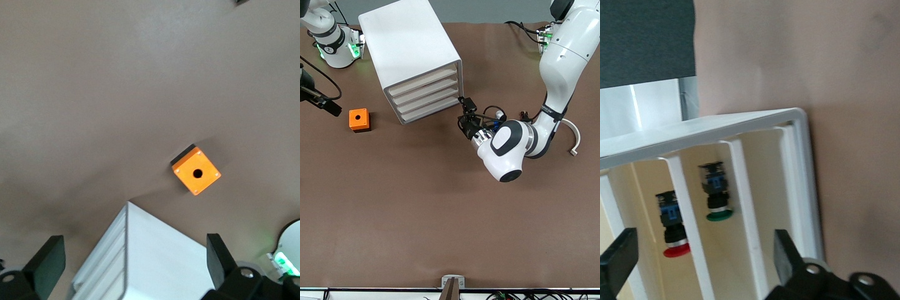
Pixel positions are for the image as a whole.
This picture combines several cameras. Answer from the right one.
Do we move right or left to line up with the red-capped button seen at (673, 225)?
Left

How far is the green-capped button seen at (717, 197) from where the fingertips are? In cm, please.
17.1 cm

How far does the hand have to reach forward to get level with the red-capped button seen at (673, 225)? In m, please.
0.127 m

